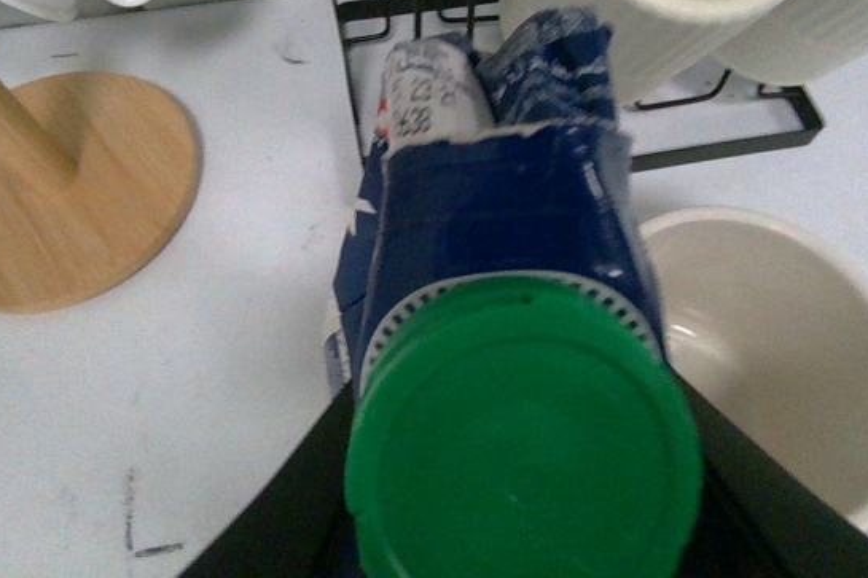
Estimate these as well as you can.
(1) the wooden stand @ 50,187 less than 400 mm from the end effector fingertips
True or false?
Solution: True.
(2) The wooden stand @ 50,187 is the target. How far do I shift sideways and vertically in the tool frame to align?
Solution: 179 mm left, then 61 mm down.
